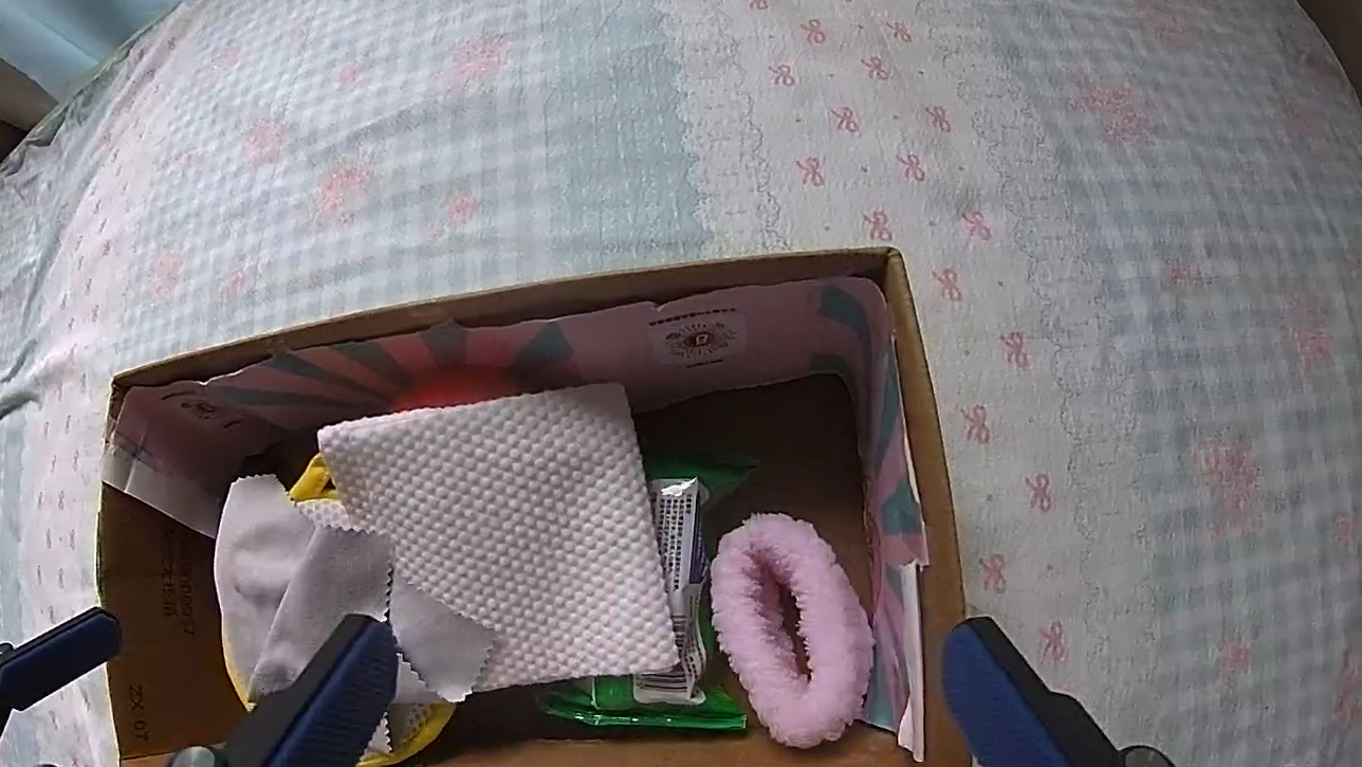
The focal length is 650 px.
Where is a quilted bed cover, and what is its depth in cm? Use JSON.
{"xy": [981, 48], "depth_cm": 27.2}
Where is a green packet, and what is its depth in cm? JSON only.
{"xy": [688, 487], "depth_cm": 22.0}
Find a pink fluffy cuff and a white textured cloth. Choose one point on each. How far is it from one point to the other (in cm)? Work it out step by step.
Pink fluffy cuff: at (770, 554), depth ≈ 20.9 cm
White textured cloth: at (512, 511), depth ≈ 20.3 cm
Offset in the image plane ≈ 8.4 cm
Depth offset = 20.9 - 20.3 = 0.6 cm
Straight-line distance = sqrt(offset in the image plane^2 + depth offset^2) = sqrt(8.4^2 + 0.6^2) = 8.4 cm
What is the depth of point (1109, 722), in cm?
20.7
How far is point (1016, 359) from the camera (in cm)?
24.6
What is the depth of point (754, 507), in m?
0.250
